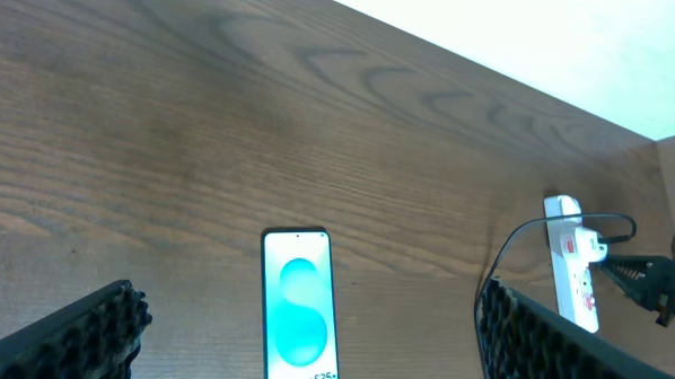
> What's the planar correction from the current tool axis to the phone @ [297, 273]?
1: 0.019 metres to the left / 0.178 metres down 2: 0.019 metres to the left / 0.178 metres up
1
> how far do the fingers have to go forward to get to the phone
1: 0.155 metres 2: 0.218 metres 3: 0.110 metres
2
